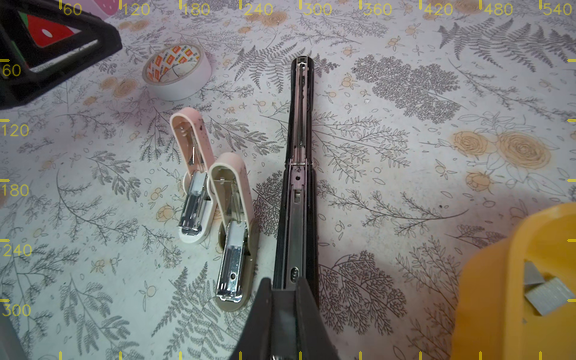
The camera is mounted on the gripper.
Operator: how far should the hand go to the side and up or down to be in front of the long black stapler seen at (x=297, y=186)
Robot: 1.3 centimetres to the right and 0.3 centimetres up.
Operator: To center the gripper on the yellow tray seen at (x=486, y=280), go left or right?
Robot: Right.
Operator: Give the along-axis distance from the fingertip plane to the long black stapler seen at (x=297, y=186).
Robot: 8.5 centimetres.
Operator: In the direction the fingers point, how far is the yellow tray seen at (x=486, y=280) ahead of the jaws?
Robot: 1.2 centimetres.
